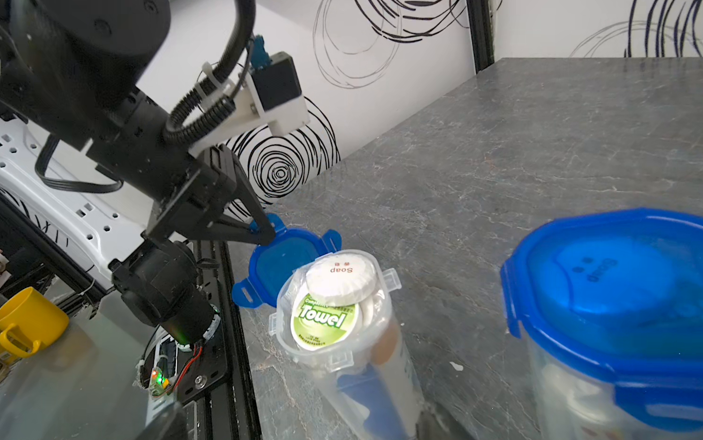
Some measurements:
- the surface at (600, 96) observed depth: 52.2 cm.
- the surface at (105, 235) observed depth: 32.1 cm.
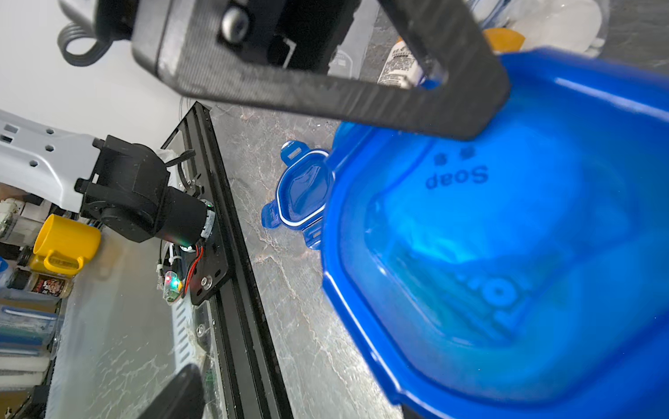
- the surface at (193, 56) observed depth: 6.3 cm.
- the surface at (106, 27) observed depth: 6.6 cm.
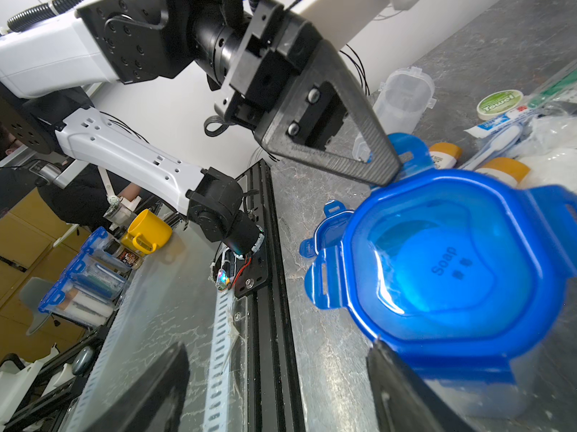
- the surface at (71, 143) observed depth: 31.2 cm.
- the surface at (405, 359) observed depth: 11.0 cm.
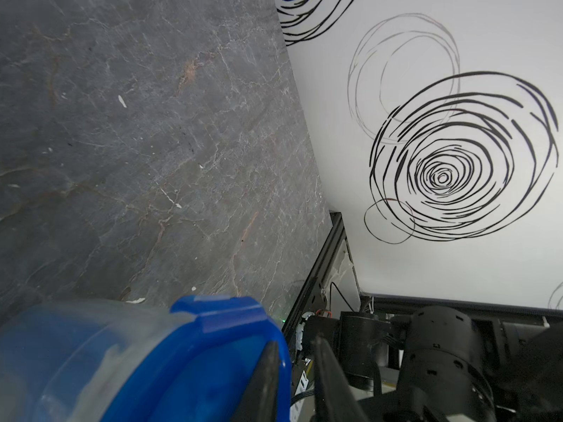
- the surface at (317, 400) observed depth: 8.1 cm.
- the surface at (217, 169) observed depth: 27.6 cm.
